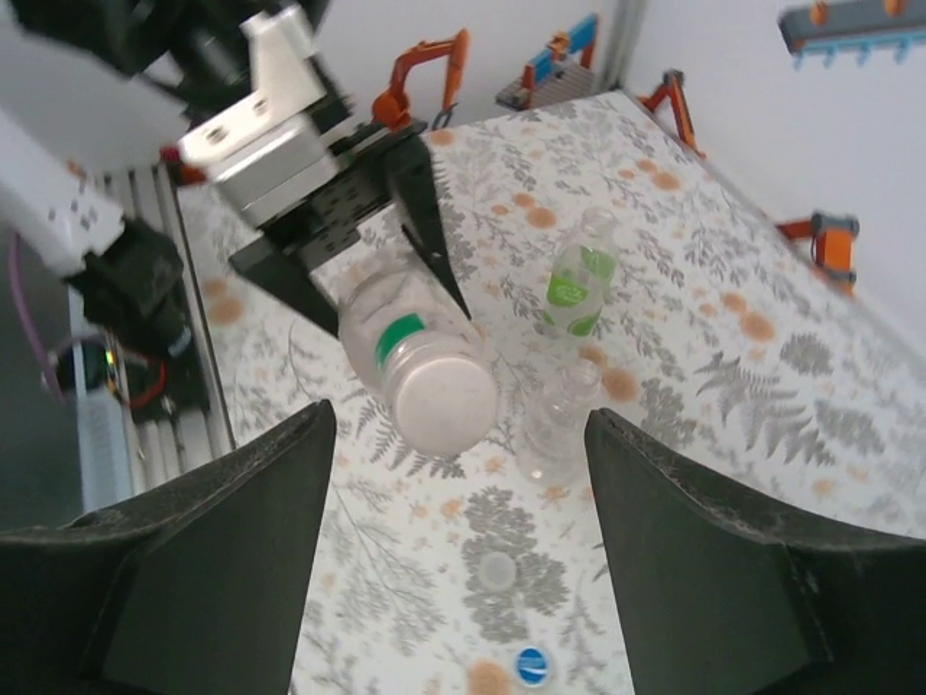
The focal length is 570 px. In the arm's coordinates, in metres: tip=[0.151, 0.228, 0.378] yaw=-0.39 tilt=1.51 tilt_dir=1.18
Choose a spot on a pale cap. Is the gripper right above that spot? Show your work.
Pale cap: pixel (497, 572)
Going straight down, the gripper lands at: (442, 651)
Error right in the image ≈ 0.043 m
Error up in the image ≈ 0.059 m
Image right, in the arm's axes = (cos(yaw), sin(yaw)) = (cos(-0.39), sin(-0.39)) = (0.925, -0.380)
Image up, in the arm's axes = (-sin(yaw), cos(yaw)) = (0.380, 0.925)
Move = error right × image right + error up × image up = 0.043 × (0.925, -0.380) + 0.059 × (0.380, 0.925) = (0.062, 0.038) m
Target = tip + move = (0.151, 0.228) + (0.062, 0.038) = (0.213, 0.266) m
Length of the move = √(0.062² + 0.038²) = 0.073 m
Lined up (within 0.02 m)? 0.073 ≥ 0.02, so no
